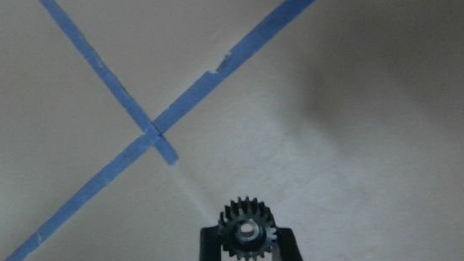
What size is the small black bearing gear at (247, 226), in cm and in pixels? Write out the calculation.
Real size ≈ 2.3 cm
Endpoints: (247, 197), (247, 260)
Size in the image = 260 - 197 = 63 px
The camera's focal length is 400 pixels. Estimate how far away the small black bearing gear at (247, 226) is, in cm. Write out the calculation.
Distance = focal length * real size / size in the image = 400 * 2.3 / 63 = 14.6 cm
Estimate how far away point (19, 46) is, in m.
0.262
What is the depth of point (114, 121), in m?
0.248
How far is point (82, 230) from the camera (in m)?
0.280
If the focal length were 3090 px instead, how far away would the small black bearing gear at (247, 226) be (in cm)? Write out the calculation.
Distance = focal length * real size / size in the image = 3090 * 2.3 / 63 = 112.8 cm
